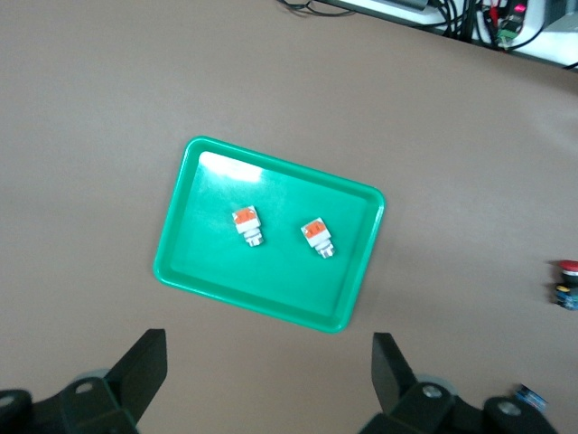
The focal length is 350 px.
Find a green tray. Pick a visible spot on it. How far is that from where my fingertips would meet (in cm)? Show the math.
Where the fingertips would meet: pixel (269, 353), depth ≈ 16.4 cm
Green tray: pixel (280, 279), depth ≈ 60.3 cm
Forward = object depth − fingertip depth = 60.3 − 16.4 = 43.9 cm
Right of the fingertips ≈ -0.9 cm
Down from the fingertips ≈ 3.9 cm
Straight-line distance = √(forward² + right² + down²) = √(43.9² + (-0.9)² + 3.9²) = 44.1 cm
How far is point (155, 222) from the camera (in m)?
0.594
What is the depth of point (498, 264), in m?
0.603
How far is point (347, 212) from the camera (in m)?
0.594
